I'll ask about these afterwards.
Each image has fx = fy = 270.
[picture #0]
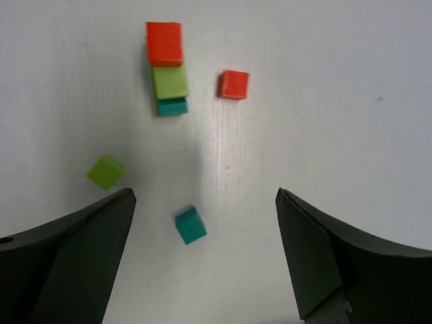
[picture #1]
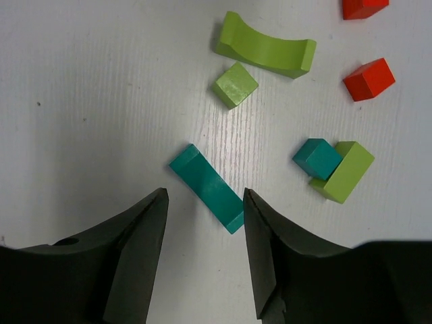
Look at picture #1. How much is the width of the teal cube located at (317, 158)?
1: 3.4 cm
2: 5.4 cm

1

